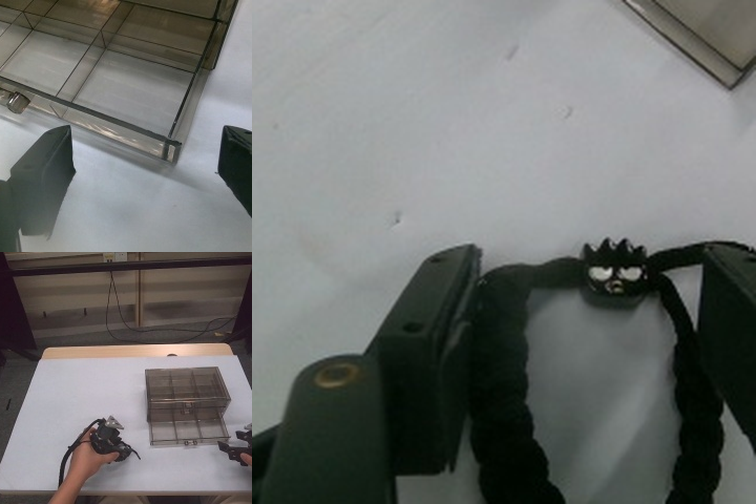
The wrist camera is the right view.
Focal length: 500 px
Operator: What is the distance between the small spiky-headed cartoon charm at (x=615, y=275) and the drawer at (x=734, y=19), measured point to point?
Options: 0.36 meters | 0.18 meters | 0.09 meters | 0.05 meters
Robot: 0.09 meters
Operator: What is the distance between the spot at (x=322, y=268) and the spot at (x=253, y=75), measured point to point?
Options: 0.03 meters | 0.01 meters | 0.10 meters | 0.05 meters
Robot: 0.05 meters
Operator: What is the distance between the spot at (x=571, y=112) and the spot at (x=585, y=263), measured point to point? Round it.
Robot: 0.04 meters
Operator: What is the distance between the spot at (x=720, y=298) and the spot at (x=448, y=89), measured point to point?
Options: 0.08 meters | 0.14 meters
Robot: 0.08 meters
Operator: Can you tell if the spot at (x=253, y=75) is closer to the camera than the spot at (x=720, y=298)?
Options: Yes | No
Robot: No
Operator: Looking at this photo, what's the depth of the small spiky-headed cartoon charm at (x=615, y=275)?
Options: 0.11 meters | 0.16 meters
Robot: 0.11 meters
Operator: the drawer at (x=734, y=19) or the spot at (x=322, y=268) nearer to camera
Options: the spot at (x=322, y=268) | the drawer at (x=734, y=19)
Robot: the spot at (x=322, y=268)
